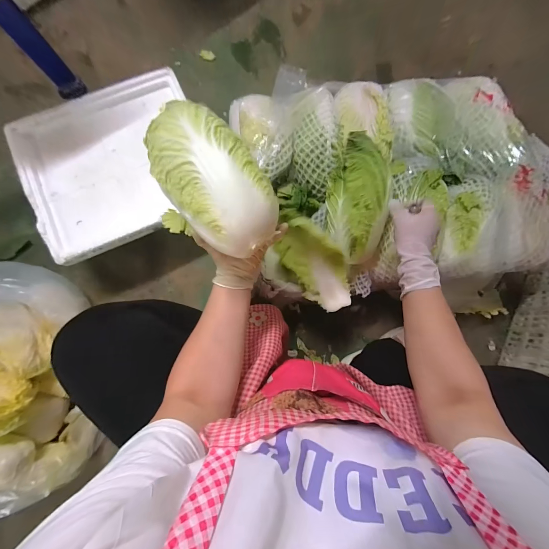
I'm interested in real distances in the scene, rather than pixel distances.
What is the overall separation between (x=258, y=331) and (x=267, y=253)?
0.23 m

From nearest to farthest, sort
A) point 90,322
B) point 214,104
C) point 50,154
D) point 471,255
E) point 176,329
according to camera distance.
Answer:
point 90,322 → point 176,329 → point 471,255 → point 50,154 → point 214,104

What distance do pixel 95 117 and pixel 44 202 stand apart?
0.26 metres

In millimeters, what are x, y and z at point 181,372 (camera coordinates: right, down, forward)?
(-127, 134, 350)

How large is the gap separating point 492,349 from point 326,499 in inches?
32.33

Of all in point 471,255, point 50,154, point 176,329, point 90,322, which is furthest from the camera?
point 50,154

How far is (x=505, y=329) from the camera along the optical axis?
762 mm

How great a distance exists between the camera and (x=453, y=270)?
0.58 m

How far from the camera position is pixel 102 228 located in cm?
67.2

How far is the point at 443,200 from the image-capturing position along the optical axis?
51.9cm

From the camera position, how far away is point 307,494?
8.24 inches

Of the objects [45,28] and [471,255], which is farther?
[45,28]

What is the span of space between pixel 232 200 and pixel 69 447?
30.88 inches

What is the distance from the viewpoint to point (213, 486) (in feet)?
0.60

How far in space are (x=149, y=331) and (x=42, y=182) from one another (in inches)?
22.89

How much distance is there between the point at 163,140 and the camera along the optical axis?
1.083ft

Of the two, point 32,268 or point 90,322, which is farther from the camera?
point 32,268

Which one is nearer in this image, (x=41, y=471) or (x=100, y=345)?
(x=100, y=345)

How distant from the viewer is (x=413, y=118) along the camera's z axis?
0.58 metres

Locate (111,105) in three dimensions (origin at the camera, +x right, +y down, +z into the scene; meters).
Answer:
(-0.435, -0.451, 0.684)

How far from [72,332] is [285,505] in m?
0.35

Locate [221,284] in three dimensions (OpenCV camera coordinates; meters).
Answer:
(-0.089, 0.017, 0.429)

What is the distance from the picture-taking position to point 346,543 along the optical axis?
0.19 metres
